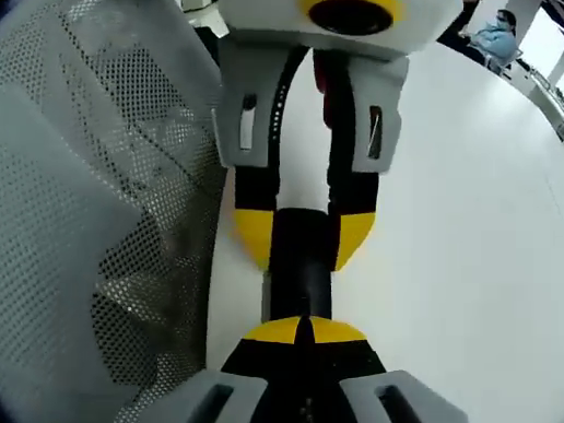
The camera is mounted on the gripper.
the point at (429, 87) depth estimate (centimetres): 27.5
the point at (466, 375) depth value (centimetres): 10.8
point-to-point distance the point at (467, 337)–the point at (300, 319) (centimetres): 15.6
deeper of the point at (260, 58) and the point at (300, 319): point at (300, 319)
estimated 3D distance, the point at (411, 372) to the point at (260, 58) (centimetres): 21.0
